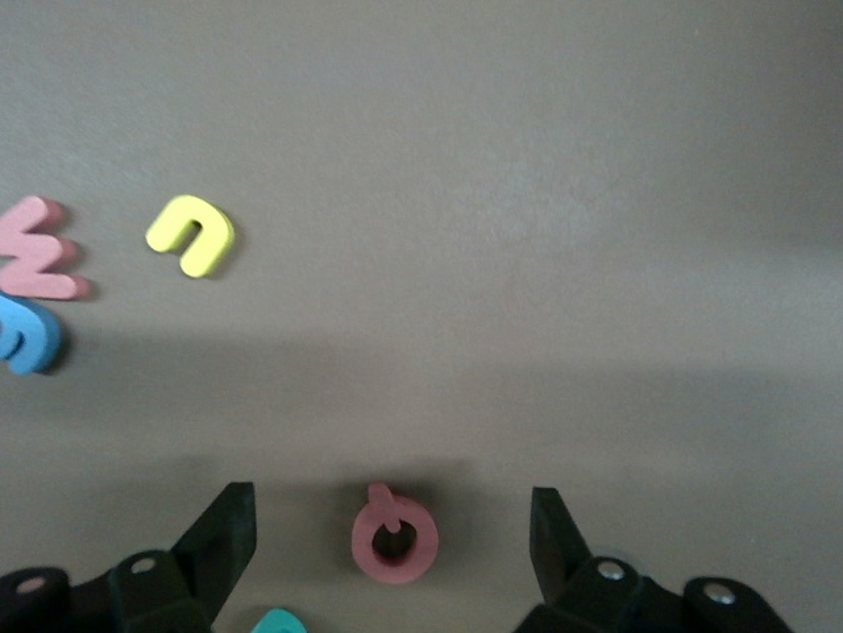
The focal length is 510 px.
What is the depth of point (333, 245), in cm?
18.6
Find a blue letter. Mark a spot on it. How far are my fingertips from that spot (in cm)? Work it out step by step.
Where the fingertips would meet: pixel (393, 515), depth ≈ 16.4 cm
Blue letter: pixel (24, 336), depth ≈ 17.4 cm
Ahead = object depth - fingertip depth = 17.4 - 16.4 = 1.0 cm
Right of the fingertips ≈ -12.7 cm
Down from the fingertips ≈ -5.7 cm
Straight-line distance = sqrt(ahead^2 + right^2 + down^2) = sqrt(1.0^2 + (-12.7)^2 + (-5.7)^2) = 14.0 cm
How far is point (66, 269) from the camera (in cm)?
17.8
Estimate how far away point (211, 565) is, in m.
0.121
